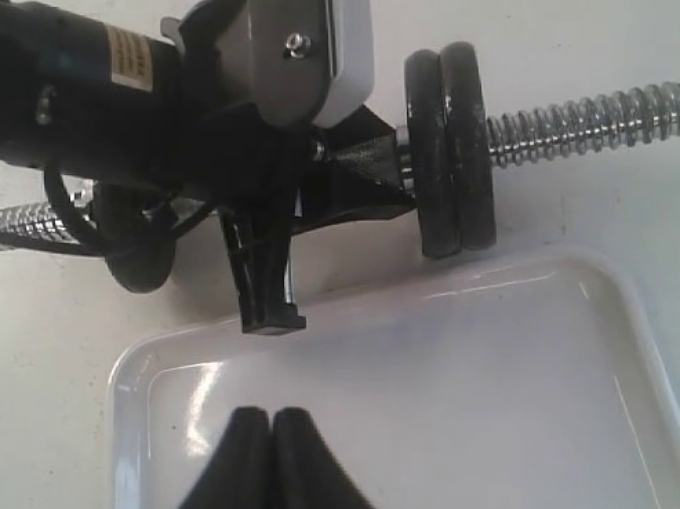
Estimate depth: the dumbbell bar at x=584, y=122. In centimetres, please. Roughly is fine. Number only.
29

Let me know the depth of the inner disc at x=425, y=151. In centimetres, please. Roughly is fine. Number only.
28

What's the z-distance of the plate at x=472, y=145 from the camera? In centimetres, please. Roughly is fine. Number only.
27

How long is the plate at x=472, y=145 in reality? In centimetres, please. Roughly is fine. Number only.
9

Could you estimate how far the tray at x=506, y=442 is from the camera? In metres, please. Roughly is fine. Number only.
0.30

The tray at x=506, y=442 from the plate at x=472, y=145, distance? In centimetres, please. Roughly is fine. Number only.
13

